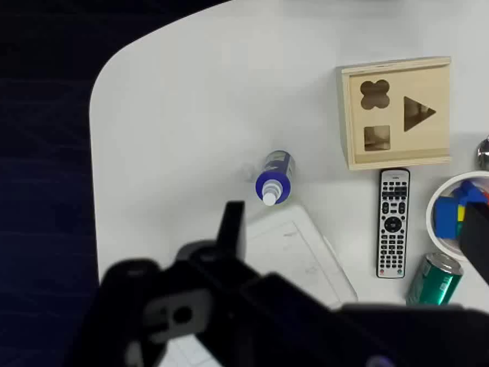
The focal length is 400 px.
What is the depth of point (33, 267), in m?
1.668
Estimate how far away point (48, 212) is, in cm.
159.3
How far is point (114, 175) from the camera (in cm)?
74.2
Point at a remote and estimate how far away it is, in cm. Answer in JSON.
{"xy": [395, 179], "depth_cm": 67.6}
